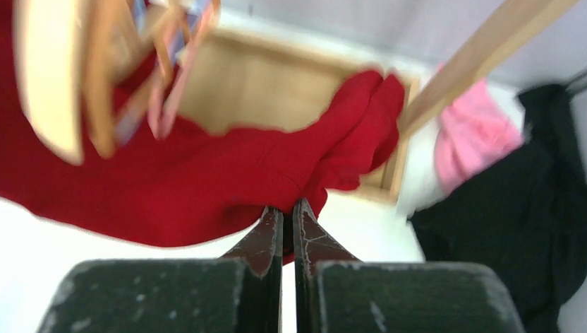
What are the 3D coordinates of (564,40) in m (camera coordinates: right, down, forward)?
(0.457, -0.212, 0.514)

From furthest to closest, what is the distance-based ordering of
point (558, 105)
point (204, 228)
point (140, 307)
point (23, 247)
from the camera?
point (558, 105) > point (23, 247) > point (204, 228) > point (140, 307)

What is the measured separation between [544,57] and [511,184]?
253 mm

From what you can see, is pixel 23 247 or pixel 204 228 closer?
pixel 204 228

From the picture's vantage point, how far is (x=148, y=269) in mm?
34

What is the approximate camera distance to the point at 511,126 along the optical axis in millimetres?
572

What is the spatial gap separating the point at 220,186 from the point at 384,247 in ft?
1.47

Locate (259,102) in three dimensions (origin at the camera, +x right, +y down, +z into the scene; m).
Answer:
(-0.062, -0.118, 0.568)

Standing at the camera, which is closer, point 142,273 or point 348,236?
point 142,273

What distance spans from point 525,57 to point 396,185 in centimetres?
36.2

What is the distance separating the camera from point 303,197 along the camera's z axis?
141 mm

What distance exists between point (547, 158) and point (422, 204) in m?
0.23

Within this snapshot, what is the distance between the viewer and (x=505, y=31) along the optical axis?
258 mm

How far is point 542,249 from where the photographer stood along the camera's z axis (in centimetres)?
49.0

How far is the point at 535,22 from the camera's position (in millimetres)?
230

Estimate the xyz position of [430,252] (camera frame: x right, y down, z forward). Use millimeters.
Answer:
(231, 145, 513)

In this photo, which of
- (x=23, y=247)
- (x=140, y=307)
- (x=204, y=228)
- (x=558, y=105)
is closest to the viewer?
(x=140, y=307)

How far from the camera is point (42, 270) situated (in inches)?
19.05

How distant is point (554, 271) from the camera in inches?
18.96

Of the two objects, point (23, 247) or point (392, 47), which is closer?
point (23, 247)

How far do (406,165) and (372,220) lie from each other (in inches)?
4.78

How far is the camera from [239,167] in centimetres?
14.0

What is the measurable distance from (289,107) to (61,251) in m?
0.45
